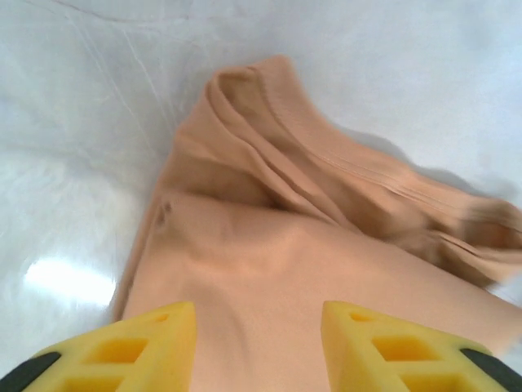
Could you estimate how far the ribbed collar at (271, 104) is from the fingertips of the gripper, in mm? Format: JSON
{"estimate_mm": 73}
